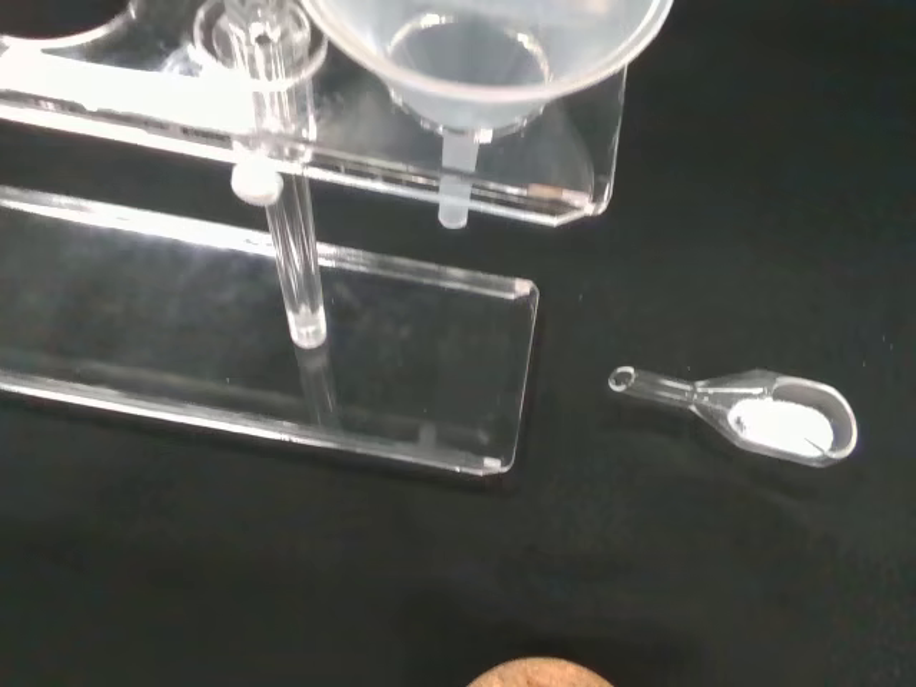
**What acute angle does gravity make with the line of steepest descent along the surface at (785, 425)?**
78°

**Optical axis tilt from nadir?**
28°

